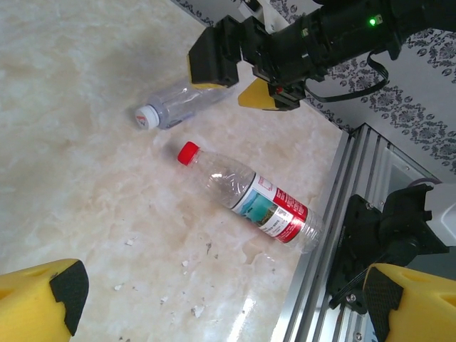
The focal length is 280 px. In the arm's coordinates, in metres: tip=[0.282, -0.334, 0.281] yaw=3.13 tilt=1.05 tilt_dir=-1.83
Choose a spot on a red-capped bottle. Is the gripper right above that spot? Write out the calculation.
Red-capped bottle: pixel (249, 199)
Going straight down, the gripper lands at: (129, 319)
Error right in the picture: about 0.121 m
Error up in the picture: about 0.140 m
Picture right, in the arm's axes = (cos(yaw), sin(yaw)) = (cos(3.13), sin(3.13)) = (-1.000, 0.012)
Picture up, in the arm's axes = (-sin(yaw), cos(yaw)) = (-0.012, -1.000)
Move = error right * picture right + error up * picture up = 0.121 * (-1.000, 0.012) + 0.140 * (-0.012, -1.000) = (-0.123, -0.139) m
Goal = tip + move = (0.282, -0.334) + (-0.123, -0.139) = (0.159, -0.473) m
Distance to move = sqrt((-0.123)^2 + (-0.139)^2) = 0.186 m
Lined up (within 0.02 m)? 0.186 >= 0.02, so no
